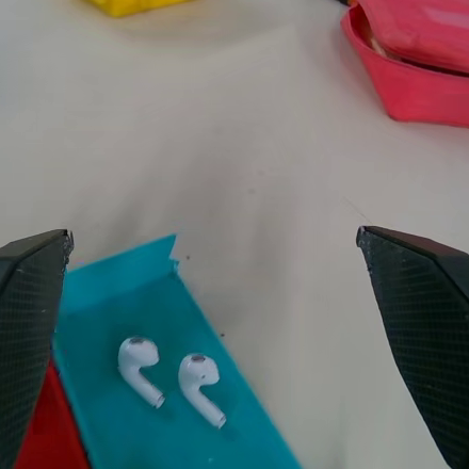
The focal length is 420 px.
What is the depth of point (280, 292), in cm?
24.0
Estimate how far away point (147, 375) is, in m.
0.194
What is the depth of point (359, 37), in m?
0.449
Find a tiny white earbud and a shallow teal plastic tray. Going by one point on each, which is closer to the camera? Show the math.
Tiny white earbud: at (138, 352), depth ≈ 19.1 cm
Shallow teal plastic tray: at (131, 293), depth ≈ 22.3 cm
Comparison: 19.1 < 22.3
Answer: tiny white earbud
